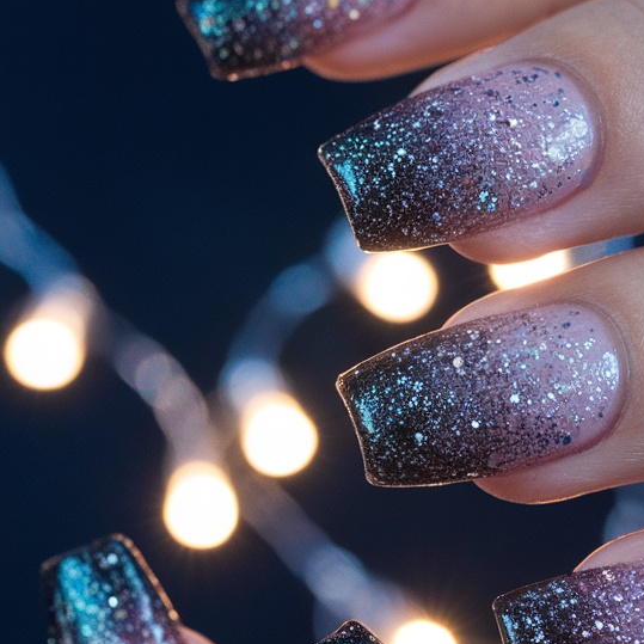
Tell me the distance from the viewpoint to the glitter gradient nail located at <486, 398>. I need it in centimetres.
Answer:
9.7 centimetres
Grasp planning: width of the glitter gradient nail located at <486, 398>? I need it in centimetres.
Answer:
1.1 centimetres
